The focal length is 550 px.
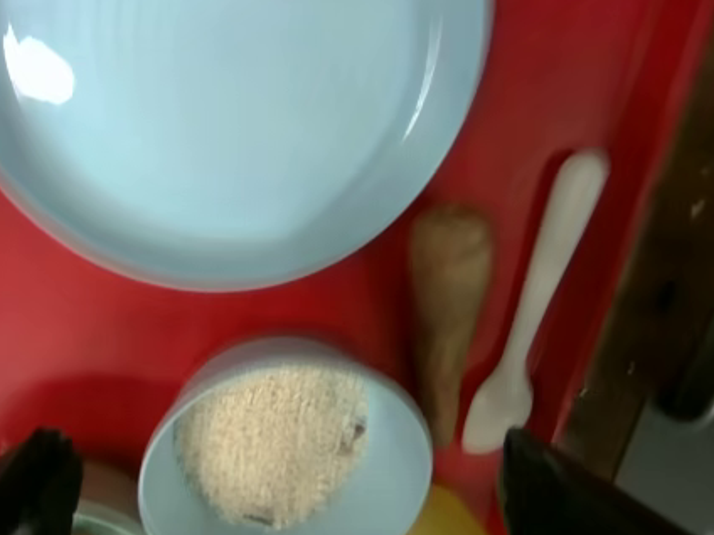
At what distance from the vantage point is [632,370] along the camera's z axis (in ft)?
1.00

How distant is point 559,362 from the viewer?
0.28 meters

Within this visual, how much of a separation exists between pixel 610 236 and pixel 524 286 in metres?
0.04

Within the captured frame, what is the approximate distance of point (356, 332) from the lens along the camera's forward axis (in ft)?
0.84

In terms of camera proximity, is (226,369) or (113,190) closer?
(113,190)

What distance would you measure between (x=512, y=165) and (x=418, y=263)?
63 mm

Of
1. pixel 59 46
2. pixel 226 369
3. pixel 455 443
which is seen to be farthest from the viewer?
pixel 455 443

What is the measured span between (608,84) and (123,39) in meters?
0.20

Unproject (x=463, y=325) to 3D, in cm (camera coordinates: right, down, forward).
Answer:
(4.4, 2.4, 23.6)

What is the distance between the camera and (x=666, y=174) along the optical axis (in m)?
0.27

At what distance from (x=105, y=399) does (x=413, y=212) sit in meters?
0.16

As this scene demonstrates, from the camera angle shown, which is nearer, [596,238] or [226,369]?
[226,369]

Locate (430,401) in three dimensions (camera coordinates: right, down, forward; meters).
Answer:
(0.033, 0.062, 0.258)

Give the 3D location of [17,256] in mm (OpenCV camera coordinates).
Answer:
(-139, -4, 209)

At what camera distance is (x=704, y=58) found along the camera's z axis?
0.25m

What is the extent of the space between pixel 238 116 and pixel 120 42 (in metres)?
0.05

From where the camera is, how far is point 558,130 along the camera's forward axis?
9.57 inches

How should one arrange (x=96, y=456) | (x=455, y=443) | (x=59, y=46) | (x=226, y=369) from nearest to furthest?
(x=59, y=46)
(x=226, y=369)
(x=96, y=456)
(x=455, y=443)

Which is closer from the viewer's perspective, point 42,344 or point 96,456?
point 42,344

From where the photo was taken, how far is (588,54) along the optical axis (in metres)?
0.23

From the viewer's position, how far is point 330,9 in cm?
20.1

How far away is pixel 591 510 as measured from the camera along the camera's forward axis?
70mm

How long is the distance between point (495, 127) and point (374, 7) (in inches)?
2.81
